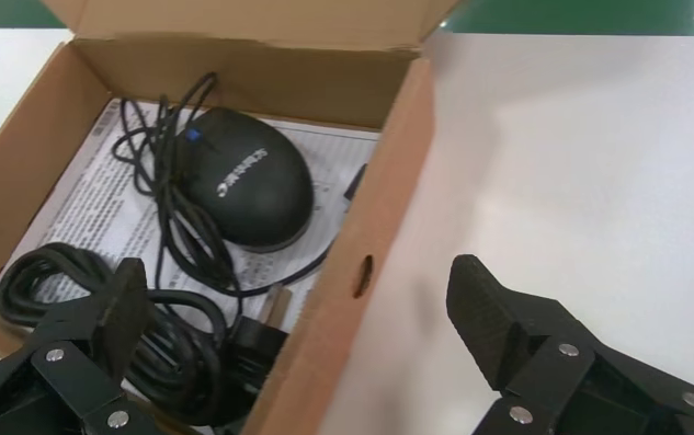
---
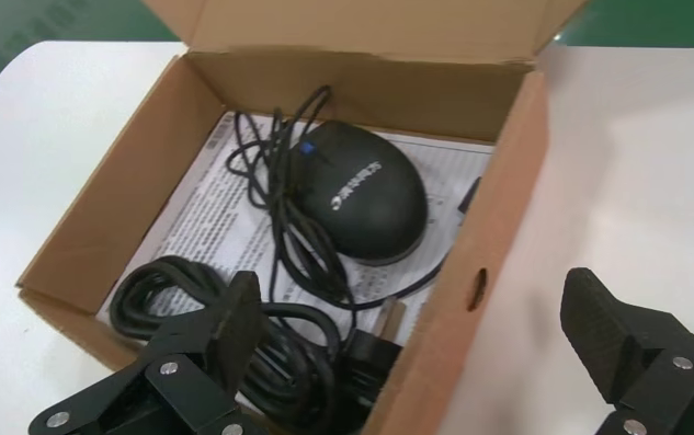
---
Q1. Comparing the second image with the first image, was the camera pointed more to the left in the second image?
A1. Yes.

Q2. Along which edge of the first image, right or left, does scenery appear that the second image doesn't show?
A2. Right.

